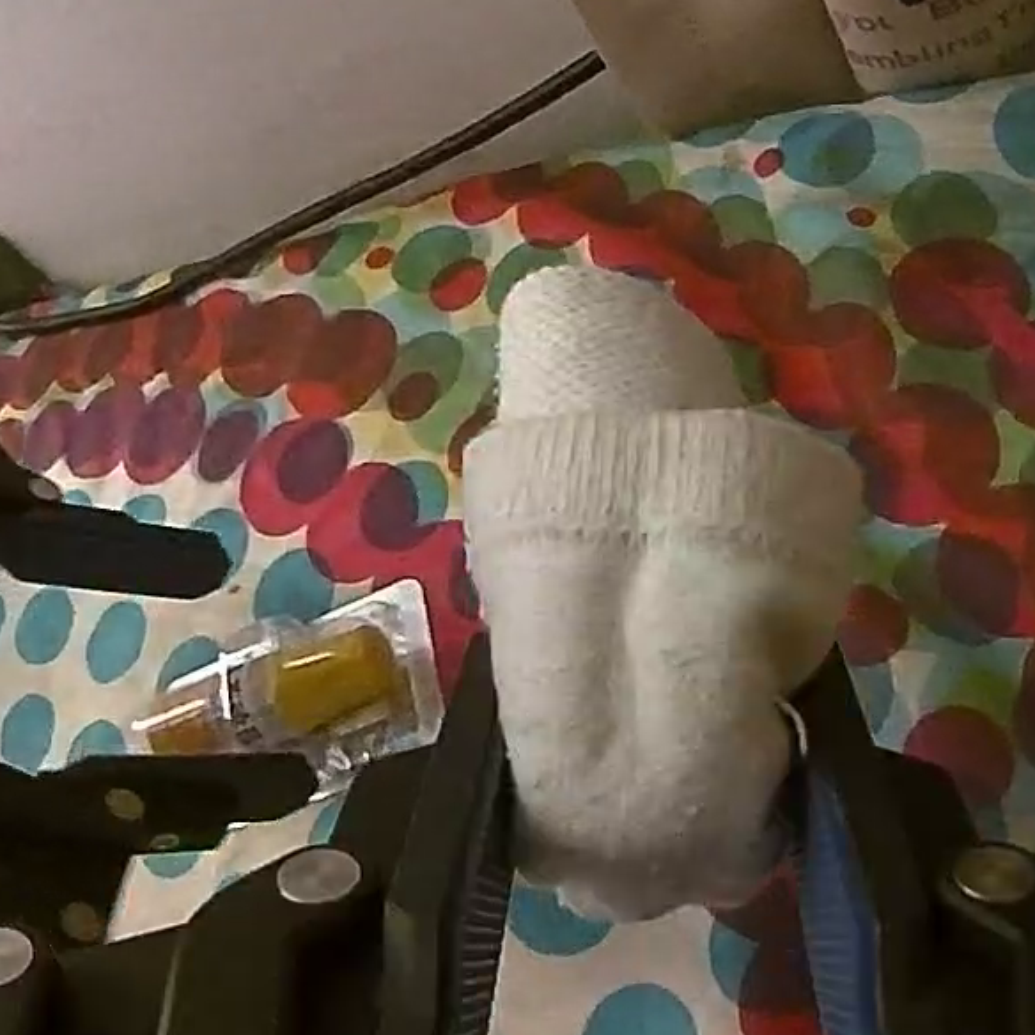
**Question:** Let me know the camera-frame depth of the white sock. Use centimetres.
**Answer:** Approximately 10.1 cm.

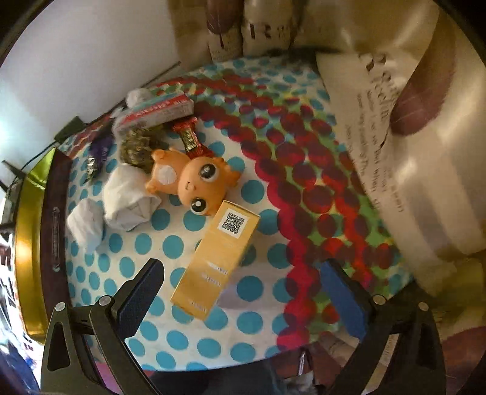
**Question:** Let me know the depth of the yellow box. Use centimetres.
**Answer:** Approximately 12.5 cm.

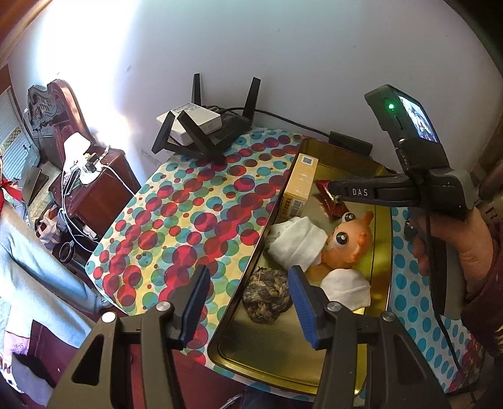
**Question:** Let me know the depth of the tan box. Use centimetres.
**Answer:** Approximately 22.6 cm.

